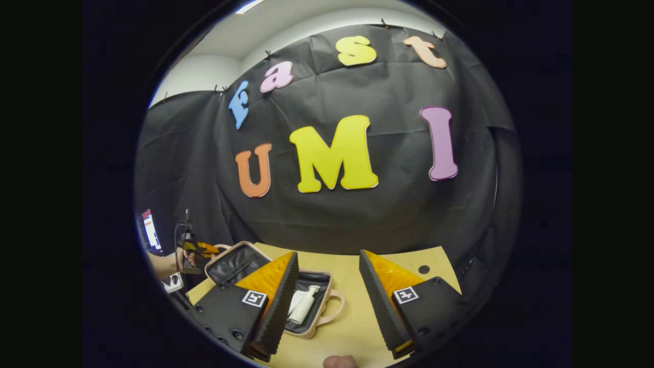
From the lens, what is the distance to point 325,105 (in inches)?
24.57

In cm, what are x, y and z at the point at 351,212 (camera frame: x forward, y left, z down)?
(73.3, -11.5, 6.4)

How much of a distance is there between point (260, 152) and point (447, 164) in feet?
2.935

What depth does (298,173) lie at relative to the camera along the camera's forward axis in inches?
31.03

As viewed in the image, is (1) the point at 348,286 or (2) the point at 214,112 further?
(2) the point at 214,112

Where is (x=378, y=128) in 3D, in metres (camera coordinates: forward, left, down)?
(0.579, -0.209, -0.313)

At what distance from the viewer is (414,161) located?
56.4 cm

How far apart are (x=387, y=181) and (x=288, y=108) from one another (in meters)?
0.603

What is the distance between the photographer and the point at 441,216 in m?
0.591

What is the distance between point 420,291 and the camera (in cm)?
6.9

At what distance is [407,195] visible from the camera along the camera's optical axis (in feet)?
2.013

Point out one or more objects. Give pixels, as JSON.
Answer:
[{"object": "pink suitcase", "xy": [316, 314]}]

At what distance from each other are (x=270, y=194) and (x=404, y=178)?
677mm

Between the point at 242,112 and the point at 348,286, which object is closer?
the point at 348,286

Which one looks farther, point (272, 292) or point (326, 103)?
point (326, 103)

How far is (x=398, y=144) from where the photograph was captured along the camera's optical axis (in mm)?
571

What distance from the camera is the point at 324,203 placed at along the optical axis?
30.30 inches

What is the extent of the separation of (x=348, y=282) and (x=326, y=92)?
3.056ft
